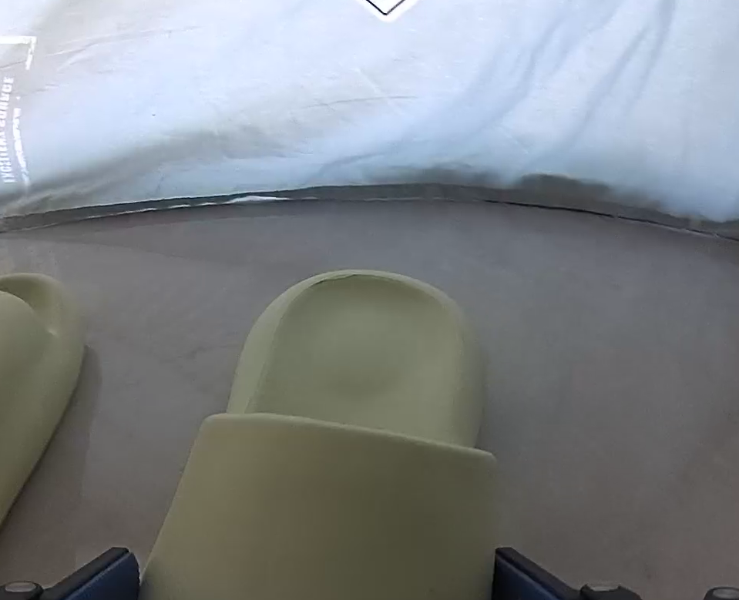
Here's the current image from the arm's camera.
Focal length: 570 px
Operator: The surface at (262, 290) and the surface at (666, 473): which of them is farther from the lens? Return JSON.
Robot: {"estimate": "surface at (262, 290)"}
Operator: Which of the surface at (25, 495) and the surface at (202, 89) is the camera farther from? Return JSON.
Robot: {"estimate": "surface at (202, 89)"}
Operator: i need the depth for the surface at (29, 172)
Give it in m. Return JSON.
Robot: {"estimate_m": 0.374}
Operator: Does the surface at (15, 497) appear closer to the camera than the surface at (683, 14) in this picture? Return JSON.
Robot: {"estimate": true}
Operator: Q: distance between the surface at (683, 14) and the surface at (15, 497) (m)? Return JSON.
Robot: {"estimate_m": 0.469}
